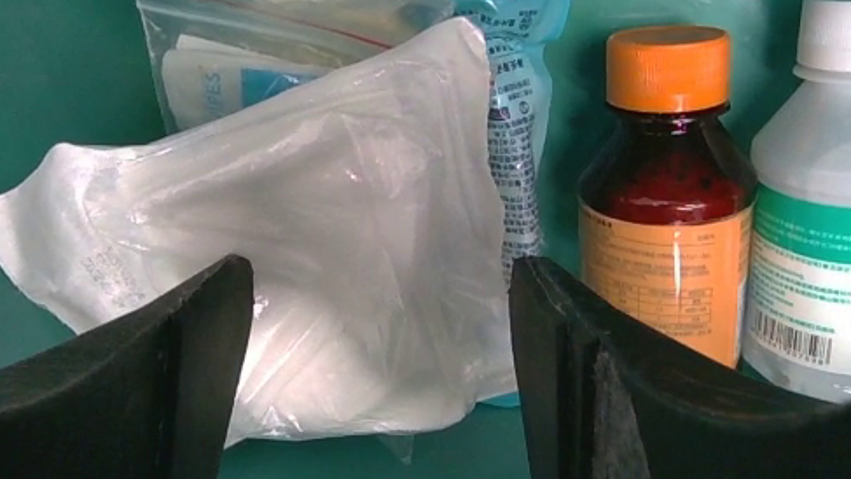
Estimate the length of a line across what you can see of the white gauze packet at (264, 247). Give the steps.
Physical size ≈ 7.2 cm
Edges: (224, 120), (324, 436)
Size in pixels = √((324 − 224)² + (436 − 120)²) = 331 px
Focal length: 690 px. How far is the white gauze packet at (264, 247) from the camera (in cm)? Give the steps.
Depth = focal length × physical size ÷ size in pixels = 690 × 7.2 ÷ 331 = 15.0 cm
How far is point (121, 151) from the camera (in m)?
0.133
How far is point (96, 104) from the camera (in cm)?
16.1
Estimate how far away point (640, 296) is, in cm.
17.0
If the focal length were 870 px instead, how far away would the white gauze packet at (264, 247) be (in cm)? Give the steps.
Depth = focal length × physical size ÷ size in pixels = 870 × 7.2 ÷ 331 = 18.9 cm
